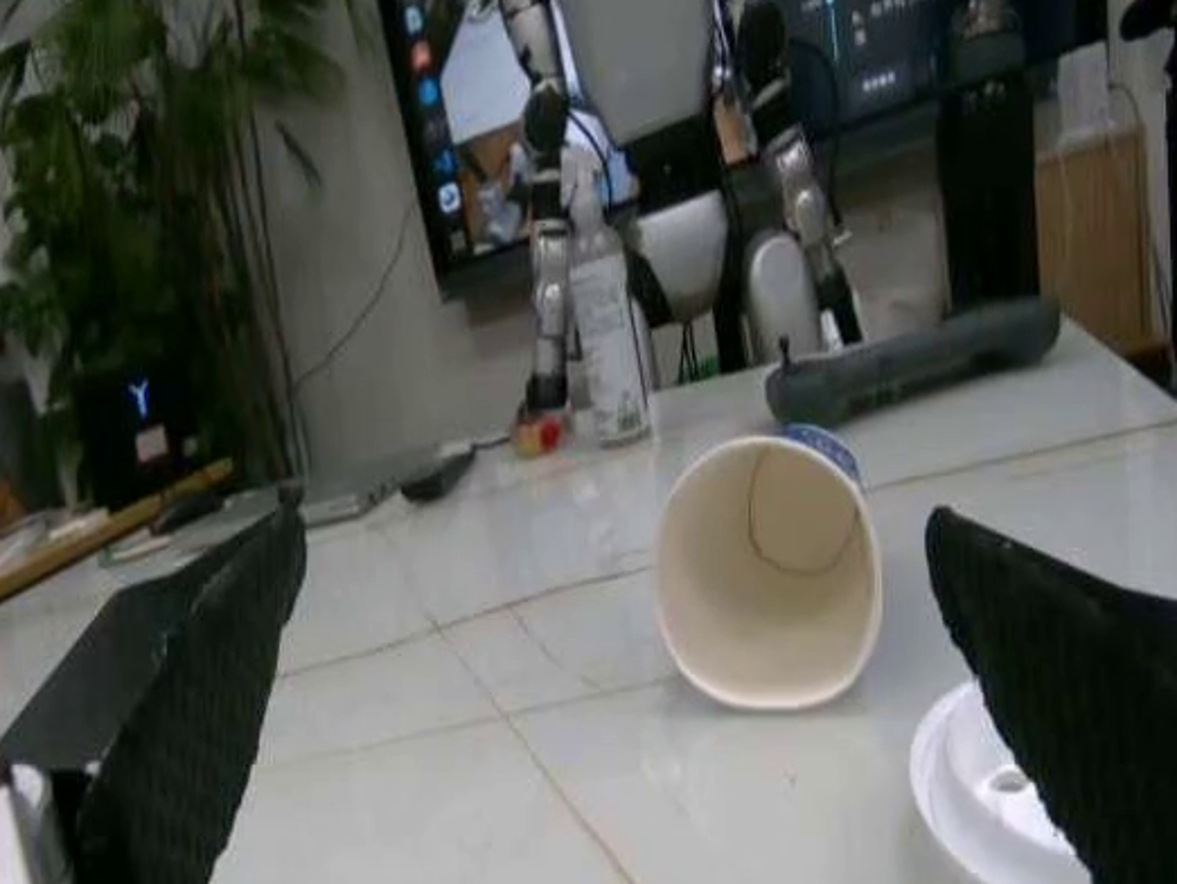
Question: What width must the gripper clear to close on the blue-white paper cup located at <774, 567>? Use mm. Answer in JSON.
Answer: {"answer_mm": 87}

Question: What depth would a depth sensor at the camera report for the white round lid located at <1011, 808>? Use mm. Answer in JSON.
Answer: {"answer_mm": 202}

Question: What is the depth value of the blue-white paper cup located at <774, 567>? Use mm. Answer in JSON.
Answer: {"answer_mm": 304}

